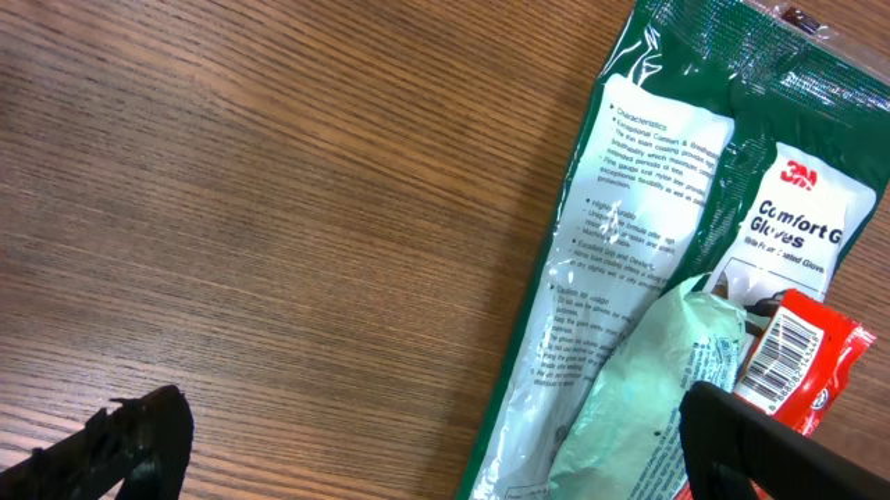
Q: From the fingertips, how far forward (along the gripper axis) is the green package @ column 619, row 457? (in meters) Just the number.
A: 0.041
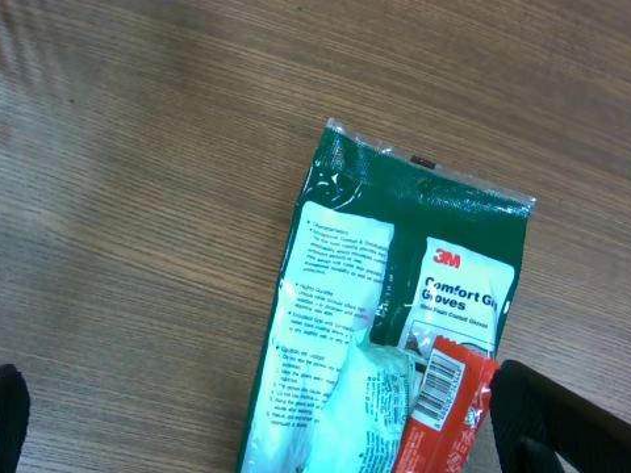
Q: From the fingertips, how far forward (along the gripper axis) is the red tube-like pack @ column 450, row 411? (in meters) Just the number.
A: 0.064
